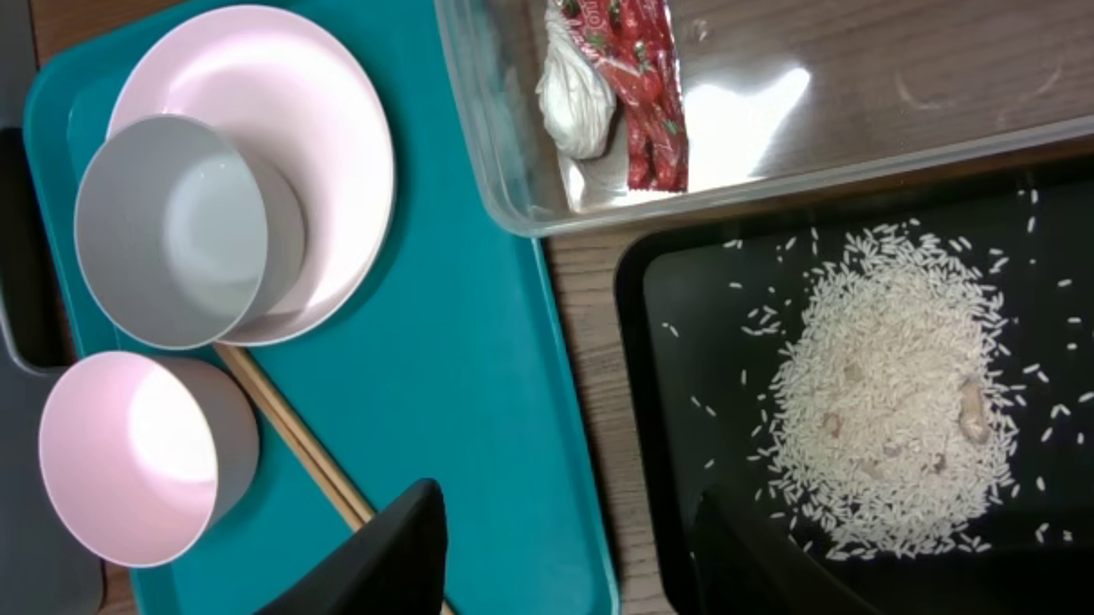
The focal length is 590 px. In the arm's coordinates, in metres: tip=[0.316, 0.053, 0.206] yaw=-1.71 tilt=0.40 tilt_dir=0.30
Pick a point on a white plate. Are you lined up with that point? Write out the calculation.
White plate: at (246, 69)
Going straight down, the gripper lands at: (642, 340)
Error right in the picture ≈ -0.229 m
Error up in the picture ≈ 0.150 m
Picture right, in the arm's axes = (cos(yaw), sin(yaw)) = (cos(-1.71), sin(-1.71)) = (-0.139, -0.990)
Picture up, in the arm's axes = (-sin(yaw), cos(yaw)) = (0.990, -0.139)
Move = error right × picture right + error up × picture up = -0.229 × (-0.139, -0.990) + 0.150 × (0.990, -0.139) = (0.180, 0.206) m
Goal = tip + move = (0.316, 0.053) + (0.180, 0.206) = (0.496, 0.259) m
Distance to move = √(0.180² + 0.206²) = 0.274 m
Lined up (within 0.02 m)? 0.274 ≥ 0.02, so no
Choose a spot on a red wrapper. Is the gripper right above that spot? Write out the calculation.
Red wrapper: at (615, 11)
Going straight down, the gripper lands at: (642, 340)
Error right in the picture ≈ -0.013 m
Error up in the picture ≈ 0.154 m
Picture right, in the arm's axes = (cos(yaw), sin(yaw)) = (cos(-1.71), sin(-1.71)) = (-0.139, -0.990)
Picture up, in the arm's axes = (-sin(yaw), cos(yaw)) = (0.990, -0.139)
Move = error right × picture right + error up × picture up = -0.013 × (-0.139, -0.990) + 0.154 × (0.990, -0.139) = (0.154, -0.009) m
Goal = tip + move = (0.316, 0.053) + (0.154, -0.009) = (0.470, 0.044) m
Distance to move = √(0.154² + (-0.009)²) = 0.154 m
Lined up (within 0.02 m)? 0.154 ≥ 0.02, so no
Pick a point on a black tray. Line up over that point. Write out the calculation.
Black tray: at (1031, 581)
Going straight down, the gripper lands at: (642, 340)
Error right in the picture ≈ 0.179 m
Error up in the picture ≈ -0.104 m
Picture right, in the arm's axes = (cos(yaw), sin(yaw)) = (cos(-1.71), sin(-1.71)) = (-0.139, -0.990)
Picture up, in the arm's axes = (-sin(yaw), cos(yaw)) = (0.990, -0.139)
Move = error right × picture right + error up × picture up = 0.179 × (-0.139, -0.990) + (-0.104) × (0.990, -0.139) = (-0.128, -0.163) m
Goal = tip + move = (0.316, 0.053) + (-0.128, -0.163) = (0.188, -0.110) m
Distance to move = √((-0.128)² + (-0.163)²) = 0.207 m
Lined up before the move (within 0.02 m)? 0.207 ≥ 0.02, so no
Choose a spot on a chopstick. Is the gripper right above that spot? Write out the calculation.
Chopstick: at (339, 489)
Going straight down, the gripper lands at: (642, 340)
Error right in the picture ≈ -0.174 m
Error up in the picture ≈ -0.093 m
Picture right, in the arm's axes = (cos(yaw), sin(yaw)) = (cos(-1.71), sin(-1.71)) = (-0.139, -0.990)
Picture up, in the arm's axes = (-sin(yaw), cos(yaw)) = (0.990, -0.139)
Move = error right × picture right + error up × picture up = -0.174 × (-0.139, -0.990) + (-0.093) × (0.990, -0.139) = (-0.068, 0.185) m
Goal = tip + move = (0.316, 0.053) + (-0.068, 0.185) = (0.248, 0.238) m
Distance to move = √((-0.068)² + 0.185²) = 0.197 m
Lined up (within 0.02 m)? 0.197 ≥ 0.02, so no
